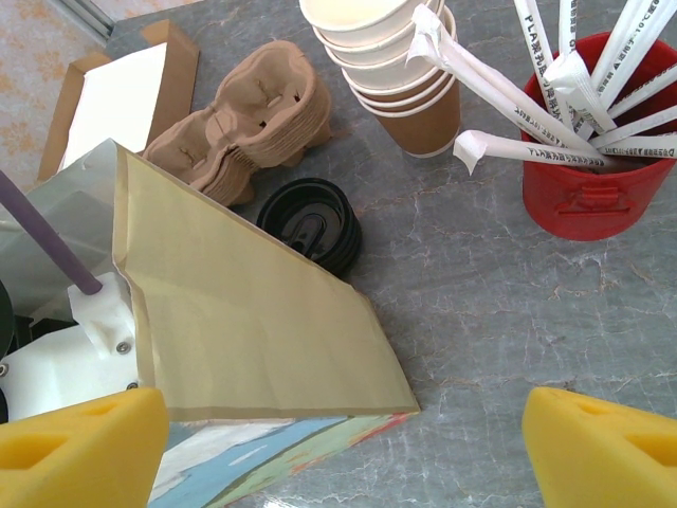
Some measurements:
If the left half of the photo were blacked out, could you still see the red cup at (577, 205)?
yes
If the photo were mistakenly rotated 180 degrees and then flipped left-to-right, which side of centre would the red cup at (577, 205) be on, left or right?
right
